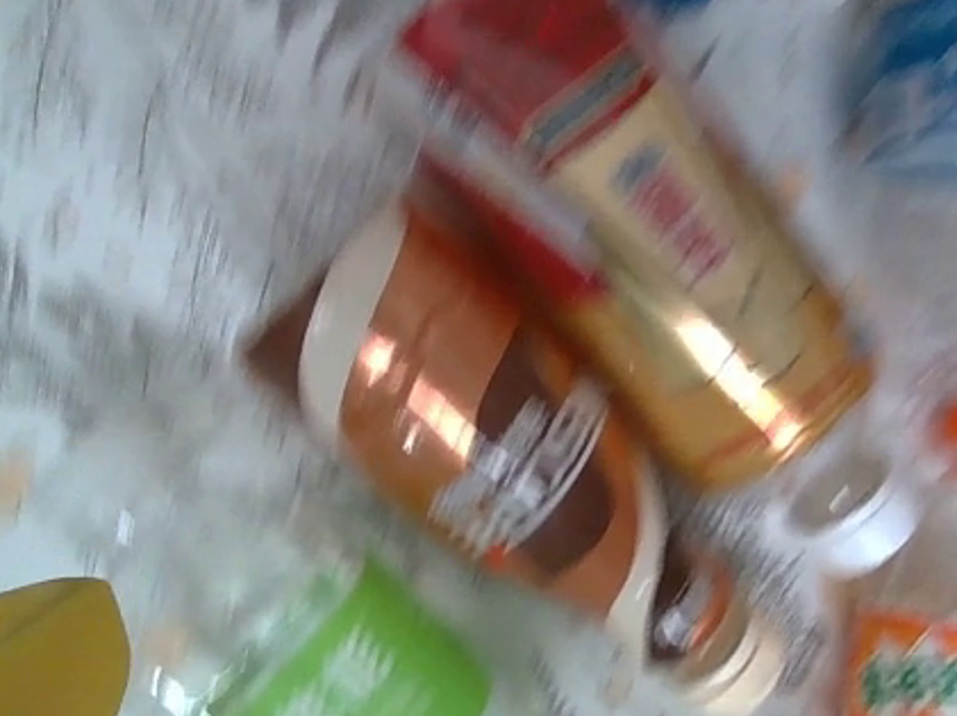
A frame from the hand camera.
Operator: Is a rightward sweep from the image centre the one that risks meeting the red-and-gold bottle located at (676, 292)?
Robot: yes
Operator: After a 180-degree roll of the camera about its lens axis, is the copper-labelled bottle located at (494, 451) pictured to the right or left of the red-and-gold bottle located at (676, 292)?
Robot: right
